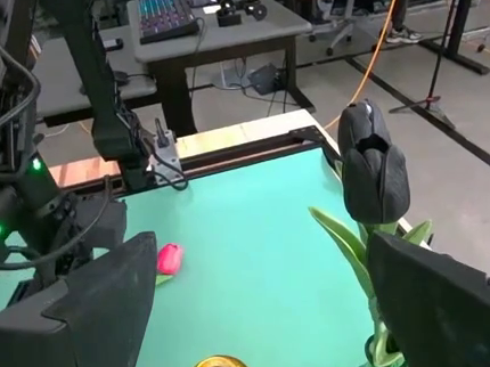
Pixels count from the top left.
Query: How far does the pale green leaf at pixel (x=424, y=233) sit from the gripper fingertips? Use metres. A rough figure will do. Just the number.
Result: 0.12
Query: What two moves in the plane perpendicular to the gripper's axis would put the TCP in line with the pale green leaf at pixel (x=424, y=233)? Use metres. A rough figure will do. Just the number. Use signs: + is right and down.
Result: 0.09, 0.04
